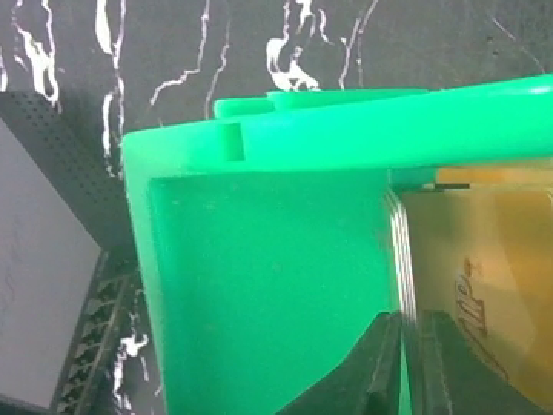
The image puts the spot at column 94, row 16 at a depth of 29.3cm.
The distance from the camera to the spot at column 251, row 228 is 15.3cm.
In this photo, of the spot at column 523, row 102 and the spot at column 6, row 377, the more distant one is the spot at column 6, row 377.
The range from the camera to the spot at column 45, row 235 is 30.0cm.
The camera sees the spot at column 151, row 383 at a depth of 31.4cm.
The spot at column 523, row 102 and the spot at column 155, row 283 sit about 9.1cm from each other.
